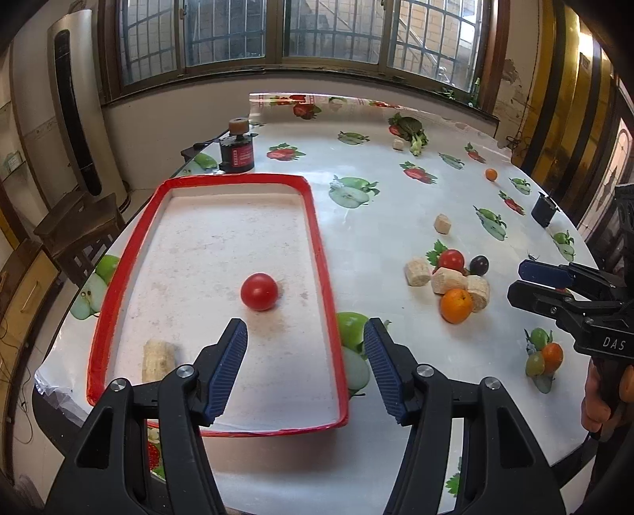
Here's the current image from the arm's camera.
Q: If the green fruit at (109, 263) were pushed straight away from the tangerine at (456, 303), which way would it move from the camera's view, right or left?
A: left
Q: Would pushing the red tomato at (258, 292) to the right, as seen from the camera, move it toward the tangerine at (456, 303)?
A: yes
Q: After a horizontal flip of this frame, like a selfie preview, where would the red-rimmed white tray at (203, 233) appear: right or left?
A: right
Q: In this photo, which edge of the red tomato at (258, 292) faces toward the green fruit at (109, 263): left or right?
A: left
